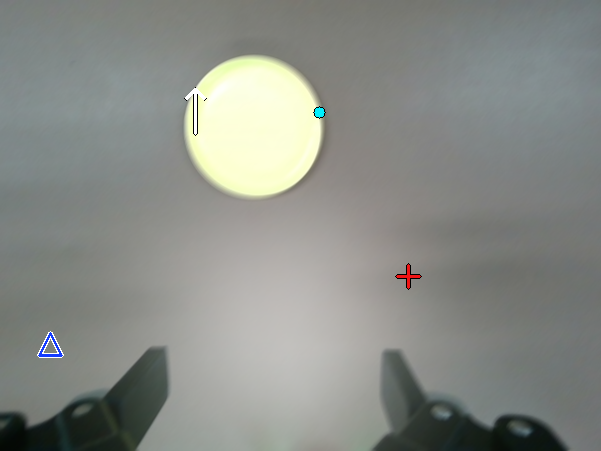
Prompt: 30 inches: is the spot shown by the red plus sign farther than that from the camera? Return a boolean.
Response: False

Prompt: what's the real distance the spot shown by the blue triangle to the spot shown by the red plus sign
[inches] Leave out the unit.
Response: 22.6

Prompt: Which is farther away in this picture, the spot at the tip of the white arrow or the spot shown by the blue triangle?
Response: spot shown by the blue triangle

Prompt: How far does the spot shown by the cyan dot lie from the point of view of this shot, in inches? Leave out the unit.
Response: 19.7

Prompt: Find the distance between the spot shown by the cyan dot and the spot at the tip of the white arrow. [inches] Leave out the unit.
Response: 6.6

